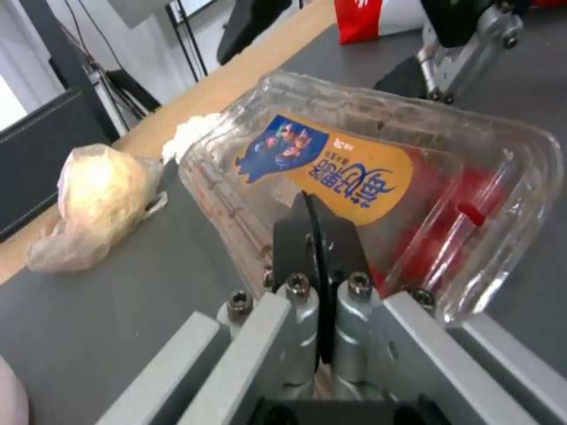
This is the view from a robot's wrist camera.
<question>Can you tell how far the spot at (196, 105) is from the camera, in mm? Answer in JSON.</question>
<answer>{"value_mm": 482}</answer>
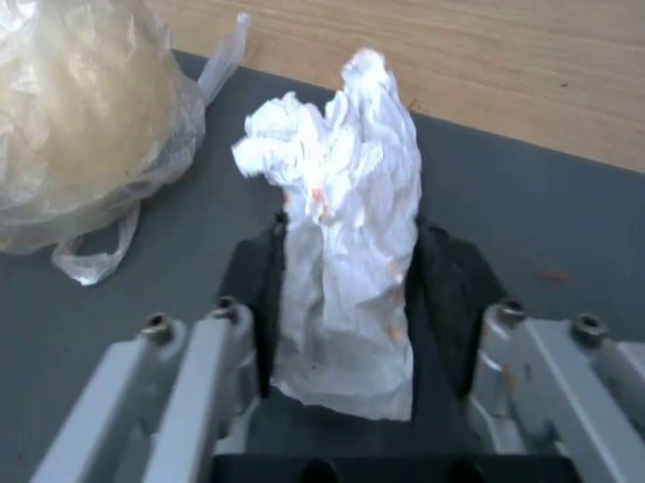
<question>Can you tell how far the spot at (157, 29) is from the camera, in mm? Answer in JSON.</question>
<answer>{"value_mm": 142}</answer>
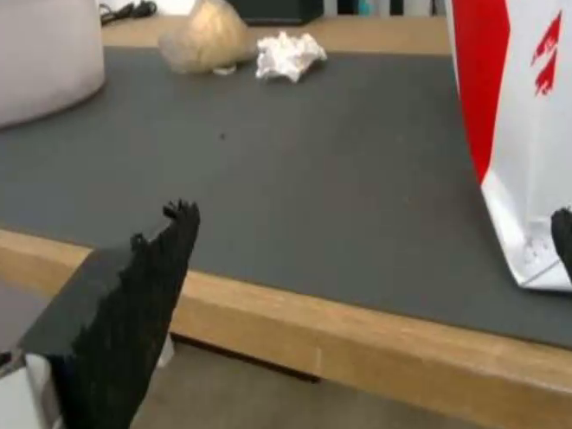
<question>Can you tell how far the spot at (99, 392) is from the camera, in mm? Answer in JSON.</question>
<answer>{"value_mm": 84}</answer>
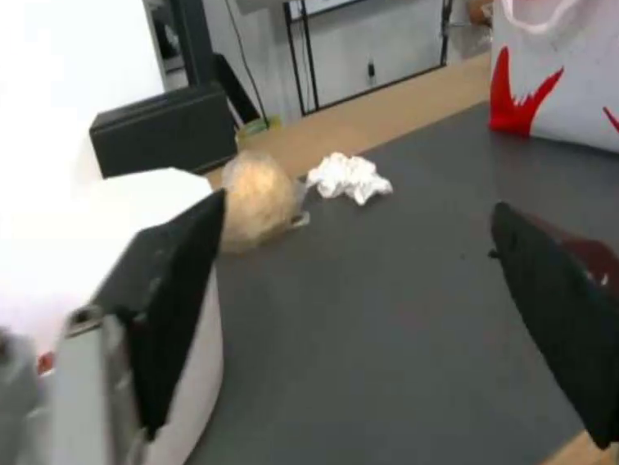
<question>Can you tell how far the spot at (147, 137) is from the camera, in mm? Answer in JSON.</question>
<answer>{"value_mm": 602}</answer>
